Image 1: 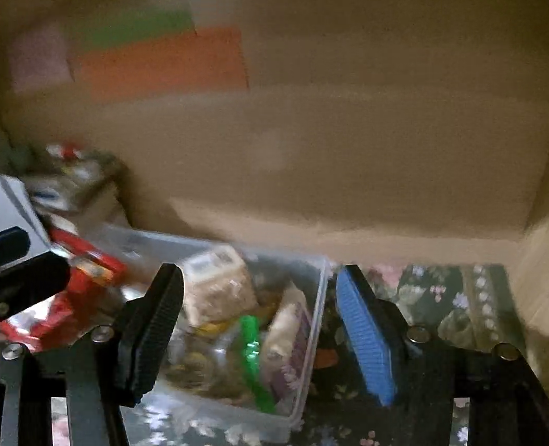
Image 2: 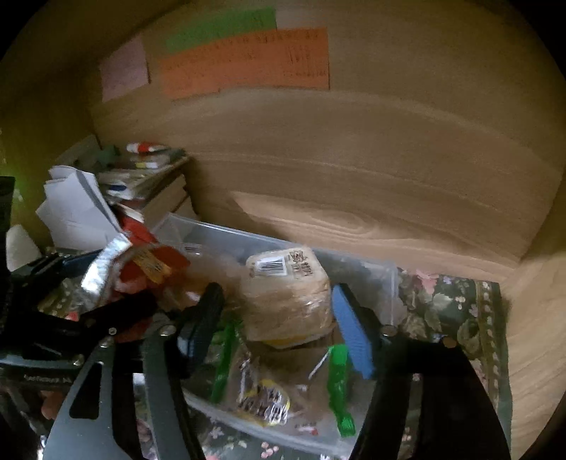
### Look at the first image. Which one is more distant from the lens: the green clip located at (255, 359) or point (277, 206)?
point (277, 206)

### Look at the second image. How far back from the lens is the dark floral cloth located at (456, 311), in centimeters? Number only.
19.1

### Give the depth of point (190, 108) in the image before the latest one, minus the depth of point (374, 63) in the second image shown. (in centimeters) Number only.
18.6

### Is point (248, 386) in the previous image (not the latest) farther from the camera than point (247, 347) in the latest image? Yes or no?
Yes

